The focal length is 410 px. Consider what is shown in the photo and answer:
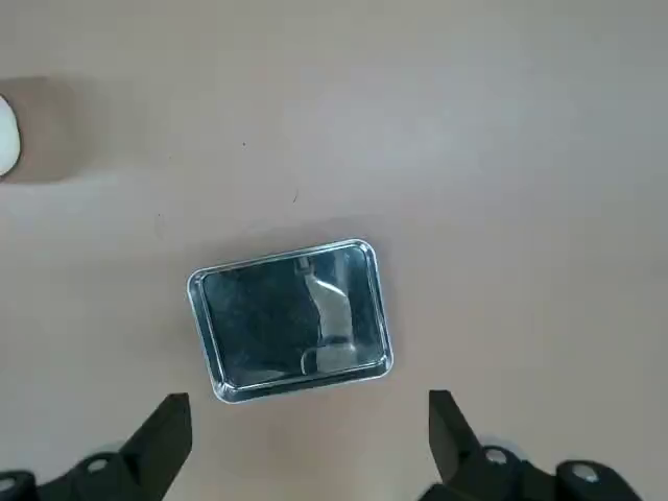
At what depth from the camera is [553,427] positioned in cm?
61.2

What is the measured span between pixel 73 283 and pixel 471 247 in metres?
0.57

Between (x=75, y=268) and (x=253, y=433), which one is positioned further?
(x=253, y=433)

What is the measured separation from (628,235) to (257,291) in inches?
20.91

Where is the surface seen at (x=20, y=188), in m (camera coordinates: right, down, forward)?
(-0.438, -0.089, 0.558)

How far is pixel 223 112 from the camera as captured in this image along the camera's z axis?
541 mm

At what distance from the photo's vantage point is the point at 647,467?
0.62m

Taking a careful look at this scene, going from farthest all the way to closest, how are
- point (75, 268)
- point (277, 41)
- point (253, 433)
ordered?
point (253, 433), point (75, 268), point (277, 41)

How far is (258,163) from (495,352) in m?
0.44

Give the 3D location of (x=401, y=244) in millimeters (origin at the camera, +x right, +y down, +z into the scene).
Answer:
(93, -11, 569)

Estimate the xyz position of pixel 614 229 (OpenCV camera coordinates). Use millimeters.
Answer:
(392, -33, 564)

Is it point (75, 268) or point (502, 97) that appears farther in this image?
point (75, 268)

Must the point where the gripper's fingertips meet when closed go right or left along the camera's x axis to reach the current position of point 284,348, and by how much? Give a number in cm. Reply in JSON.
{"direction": "left", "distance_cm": 6.6}

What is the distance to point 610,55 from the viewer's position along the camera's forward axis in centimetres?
52.8

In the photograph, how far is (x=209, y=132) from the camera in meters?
0.55

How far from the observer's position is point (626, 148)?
54.7 centimetres

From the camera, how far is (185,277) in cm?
57.7

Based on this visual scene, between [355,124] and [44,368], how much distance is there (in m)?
0.58

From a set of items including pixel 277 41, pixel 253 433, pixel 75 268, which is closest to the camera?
pixel 277 41

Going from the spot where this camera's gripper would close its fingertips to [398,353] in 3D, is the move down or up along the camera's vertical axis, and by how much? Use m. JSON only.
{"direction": "down", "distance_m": 0.094}

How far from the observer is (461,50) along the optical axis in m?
0.53

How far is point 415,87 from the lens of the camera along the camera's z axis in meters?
0.54

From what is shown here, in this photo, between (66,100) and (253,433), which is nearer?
(66,100)

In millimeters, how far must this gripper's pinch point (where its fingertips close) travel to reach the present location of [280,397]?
484

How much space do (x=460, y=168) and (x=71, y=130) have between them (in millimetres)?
533

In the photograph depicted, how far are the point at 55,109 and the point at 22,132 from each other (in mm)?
57

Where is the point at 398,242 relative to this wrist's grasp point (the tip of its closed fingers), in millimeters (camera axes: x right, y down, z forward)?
(97, -68, 413)
